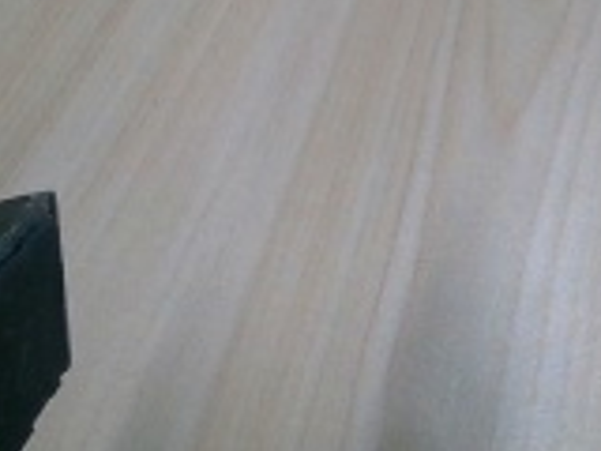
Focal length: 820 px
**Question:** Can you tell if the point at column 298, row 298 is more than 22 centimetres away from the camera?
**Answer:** No

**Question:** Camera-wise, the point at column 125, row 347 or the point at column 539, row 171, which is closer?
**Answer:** point at column 125, row 347

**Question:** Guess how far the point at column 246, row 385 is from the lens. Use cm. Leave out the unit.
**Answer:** 13.4

